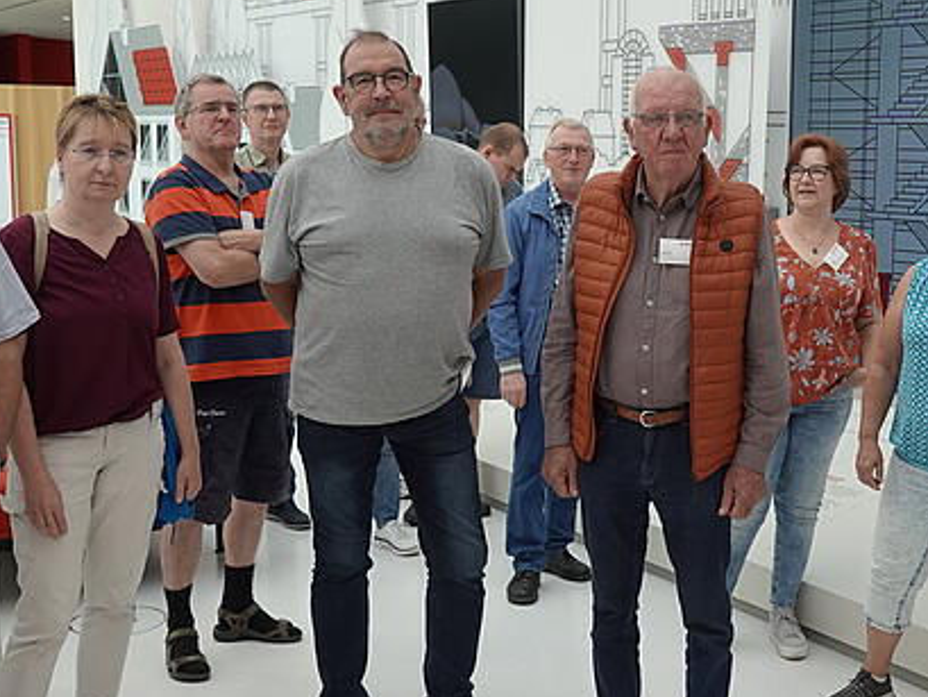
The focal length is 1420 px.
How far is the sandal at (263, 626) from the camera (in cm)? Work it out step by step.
Edge pixels: (213, 628), (303, 631)
True size ≈ 29.4 cm
Size in the image = sqrt((303 - 213)^2 + (631 - 628)^2) = 90 px
Depth = focal length * true size / size in the image = 1420 * 29.4 / 90 = 463.9 cm
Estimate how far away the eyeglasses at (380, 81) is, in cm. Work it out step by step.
Edge pixels: (341, 81), (418, 78)
True size ≈ 18.3 cm
Size in the image = sqrt((418 - 341)^2 + (81 - 78)^2) = 77 px
Depth = focal length * true size / size in the image = 1420 * 18.3 / 77 = 337.5 cm
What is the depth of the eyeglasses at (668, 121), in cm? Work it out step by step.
Edge pixels: (627, 122), (710, 123)
True size ≈ 18.7 cm
Size in the image = sqrt((710 - 627)^2 + (123 - 122)^2) = 83 px
Depth = focal length * true size / size in the image = 1420 * 18.7 / 83 = 319.9 cm
